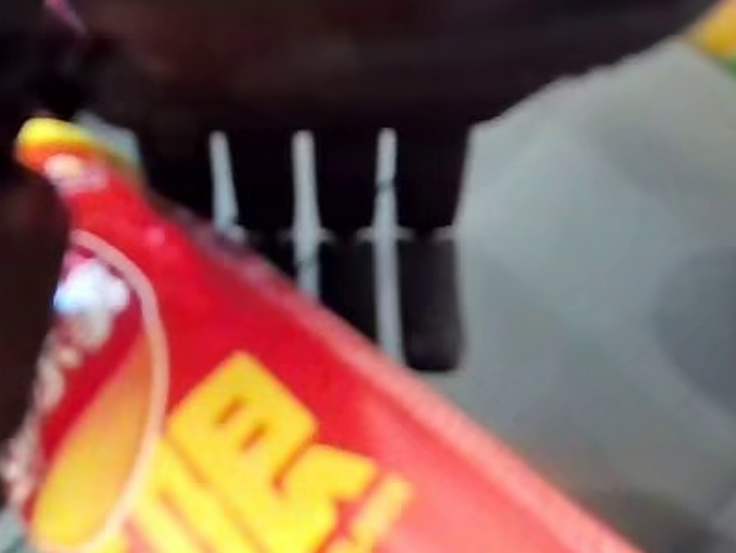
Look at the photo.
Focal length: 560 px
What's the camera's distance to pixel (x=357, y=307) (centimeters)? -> Approximately 11.9 centimeters.
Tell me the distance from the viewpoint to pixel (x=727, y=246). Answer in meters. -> Close to 0.278 meters.
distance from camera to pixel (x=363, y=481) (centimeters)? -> Depth: 8.2 centimeters.
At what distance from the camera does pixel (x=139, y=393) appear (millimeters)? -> Roughly 87 millimeters from the viewpoint.
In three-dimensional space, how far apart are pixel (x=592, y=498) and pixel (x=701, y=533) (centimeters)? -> Roughly 4.4 centimeters in a straight line.
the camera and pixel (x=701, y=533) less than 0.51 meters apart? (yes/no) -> yes
